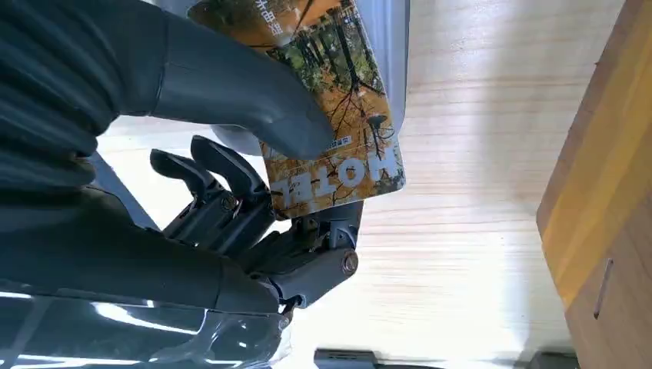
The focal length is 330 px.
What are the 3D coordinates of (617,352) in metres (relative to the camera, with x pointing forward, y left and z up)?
(0.118, -0.104, -0.059)

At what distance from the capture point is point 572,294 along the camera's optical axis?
151 millimetres

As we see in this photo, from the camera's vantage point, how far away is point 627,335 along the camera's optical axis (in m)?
0.113

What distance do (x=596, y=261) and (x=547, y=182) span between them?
0.056 m

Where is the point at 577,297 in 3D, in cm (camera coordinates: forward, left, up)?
(14.7, -11.2, -4.9)

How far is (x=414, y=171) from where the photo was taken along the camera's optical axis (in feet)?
0.626

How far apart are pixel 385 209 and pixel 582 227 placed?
0.104 meters

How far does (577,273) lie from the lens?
14.6cm

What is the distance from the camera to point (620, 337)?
0.116m

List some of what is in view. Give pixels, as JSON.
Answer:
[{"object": "sensor", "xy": [388, 46]}, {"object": "card", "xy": [339, 115]}]

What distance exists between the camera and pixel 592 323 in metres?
0.135

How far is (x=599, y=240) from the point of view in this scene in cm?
13.0

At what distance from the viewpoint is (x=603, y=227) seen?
0.418ft
